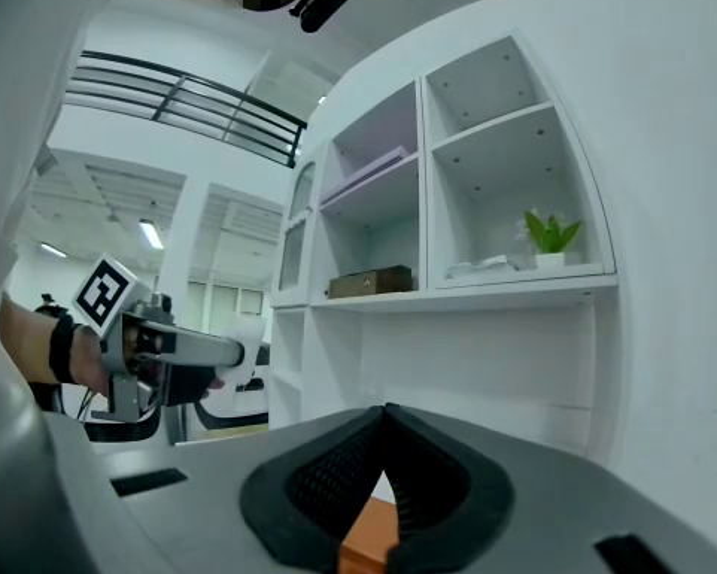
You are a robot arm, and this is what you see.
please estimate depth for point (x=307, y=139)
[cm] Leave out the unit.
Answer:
231.8
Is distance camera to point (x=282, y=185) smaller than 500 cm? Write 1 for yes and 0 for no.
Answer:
1
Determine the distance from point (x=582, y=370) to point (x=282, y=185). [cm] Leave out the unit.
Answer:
262.5
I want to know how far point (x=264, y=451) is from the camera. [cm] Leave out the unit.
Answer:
6.8
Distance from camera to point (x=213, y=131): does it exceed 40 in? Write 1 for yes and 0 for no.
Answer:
1
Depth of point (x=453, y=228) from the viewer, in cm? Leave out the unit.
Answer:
45.0
